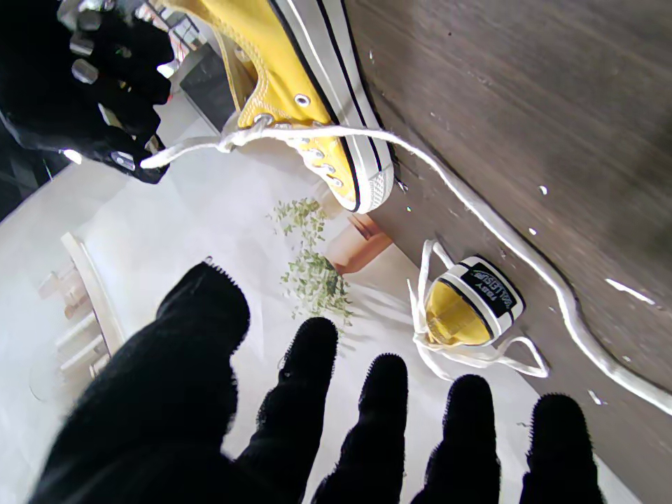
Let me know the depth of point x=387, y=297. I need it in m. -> 0.613
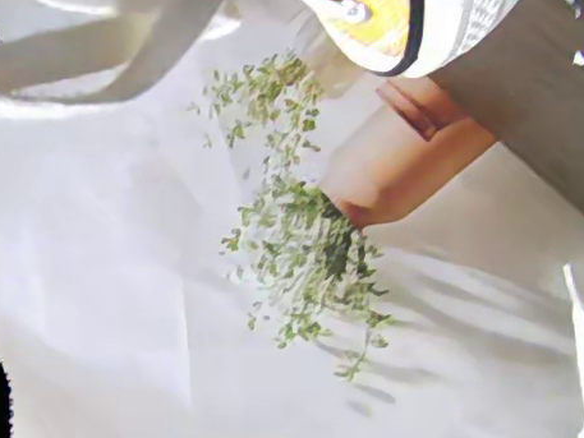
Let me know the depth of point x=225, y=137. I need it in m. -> 0.638
